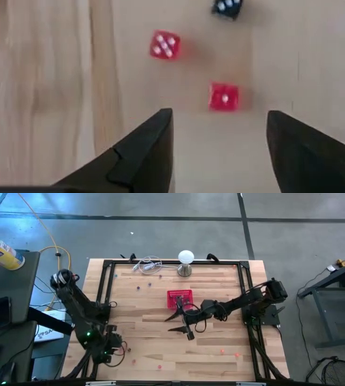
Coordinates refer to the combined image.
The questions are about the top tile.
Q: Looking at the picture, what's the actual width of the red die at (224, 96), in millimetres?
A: 16 mm
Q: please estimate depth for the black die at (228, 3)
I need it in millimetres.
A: 158 mm
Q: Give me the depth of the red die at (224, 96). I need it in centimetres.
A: 16.8 cm
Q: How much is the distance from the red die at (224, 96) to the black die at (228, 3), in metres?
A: 0.051 m
